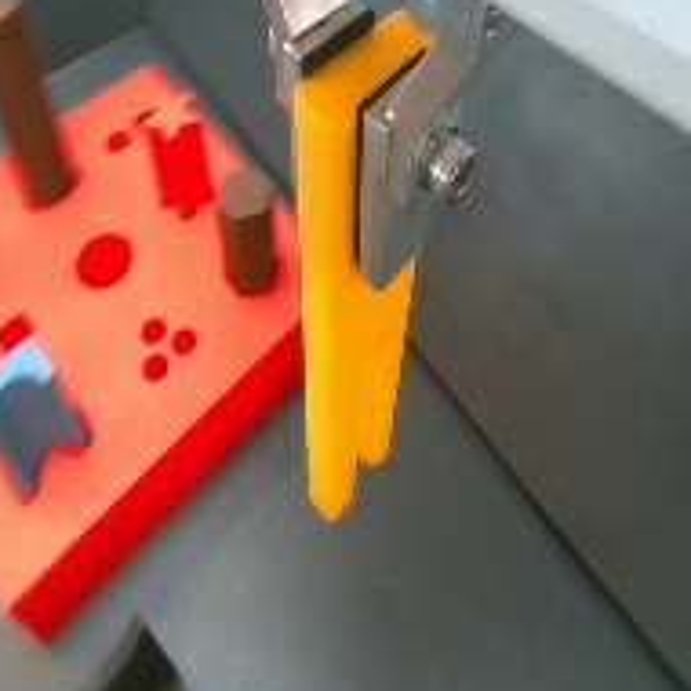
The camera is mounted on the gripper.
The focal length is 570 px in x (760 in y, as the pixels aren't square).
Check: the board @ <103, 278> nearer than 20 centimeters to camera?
no
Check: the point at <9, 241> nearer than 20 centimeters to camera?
no
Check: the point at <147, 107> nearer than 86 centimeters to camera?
yes
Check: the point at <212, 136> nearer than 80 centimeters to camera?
yes
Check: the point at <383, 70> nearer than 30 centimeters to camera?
yes
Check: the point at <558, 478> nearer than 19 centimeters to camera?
no
